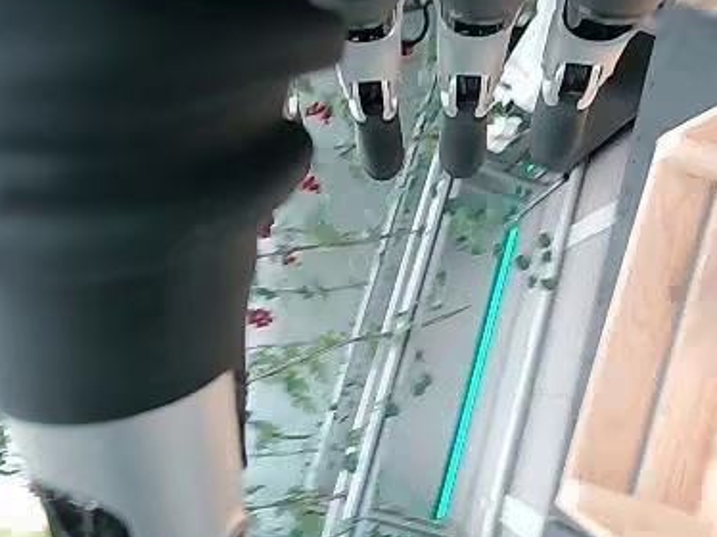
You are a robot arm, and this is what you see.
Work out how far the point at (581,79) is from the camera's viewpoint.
0.161 m

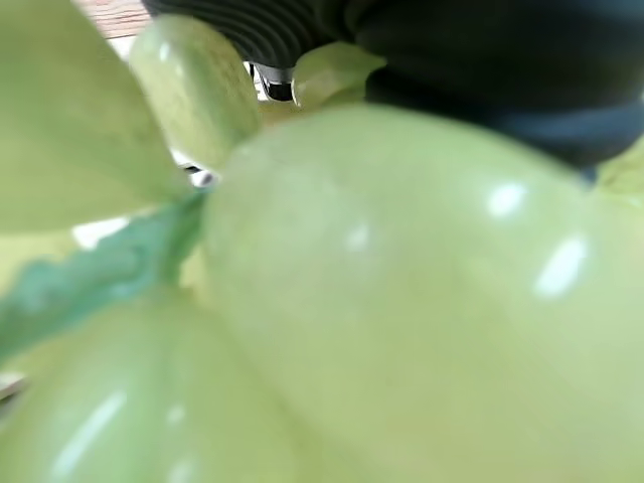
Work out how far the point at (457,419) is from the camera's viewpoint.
0.089 m

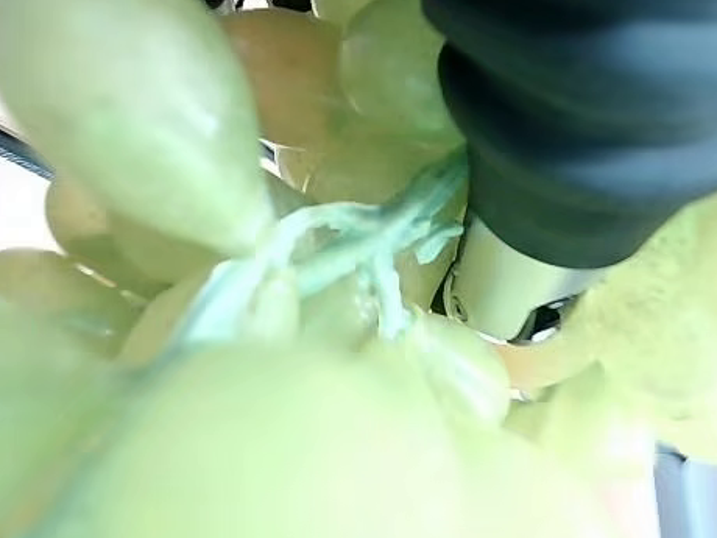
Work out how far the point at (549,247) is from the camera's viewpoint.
0.074 m

